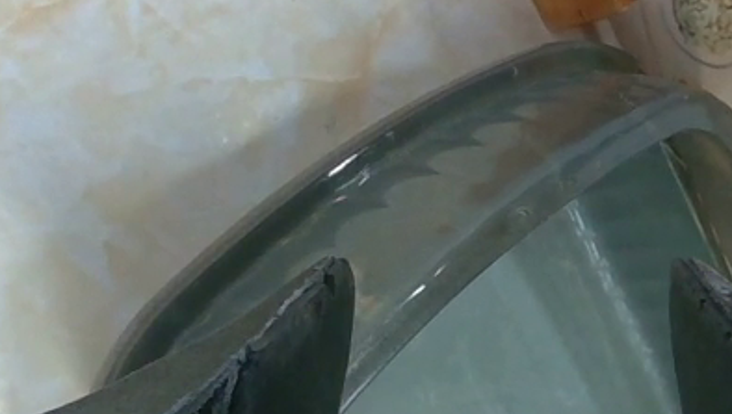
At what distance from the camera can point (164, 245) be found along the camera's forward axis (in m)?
0.294

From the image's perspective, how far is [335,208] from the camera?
242 millimetres

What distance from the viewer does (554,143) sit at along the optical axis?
0.231 meters

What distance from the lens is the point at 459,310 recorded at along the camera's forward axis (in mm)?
350

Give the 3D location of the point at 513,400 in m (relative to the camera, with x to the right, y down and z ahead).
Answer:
(0.068, 0.088, 0.364)

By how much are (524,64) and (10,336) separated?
18.8 centimetres

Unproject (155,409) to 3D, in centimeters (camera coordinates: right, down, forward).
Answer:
(-2.1, 2.0, 8.6)

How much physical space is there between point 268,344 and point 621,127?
0.535ft

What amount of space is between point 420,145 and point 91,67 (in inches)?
4.45

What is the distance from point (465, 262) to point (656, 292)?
0.660 ft

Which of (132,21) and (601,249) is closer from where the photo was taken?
(132,21)

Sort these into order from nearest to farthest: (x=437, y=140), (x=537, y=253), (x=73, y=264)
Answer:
(x=437, y=140) < (x=73, y=264) < (x=537, y=253)

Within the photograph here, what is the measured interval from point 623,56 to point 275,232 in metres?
0.151

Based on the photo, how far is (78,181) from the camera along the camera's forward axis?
281mm

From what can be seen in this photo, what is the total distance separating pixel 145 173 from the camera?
0.290 m

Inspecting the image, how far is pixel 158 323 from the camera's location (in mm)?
228

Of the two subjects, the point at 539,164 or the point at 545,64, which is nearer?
the point at 539,164

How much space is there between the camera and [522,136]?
0.242m

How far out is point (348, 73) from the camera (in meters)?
0.327

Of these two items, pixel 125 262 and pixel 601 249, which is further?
pixel 601 249

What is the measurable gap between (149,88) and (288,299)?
0.187m

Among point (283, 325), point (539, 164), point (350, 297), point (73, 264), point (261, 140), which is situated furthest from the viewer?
point (261, 140)

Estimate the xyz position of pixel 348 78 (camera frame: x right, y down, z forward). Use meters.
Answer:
(-0.006, -0.052, 0.327)
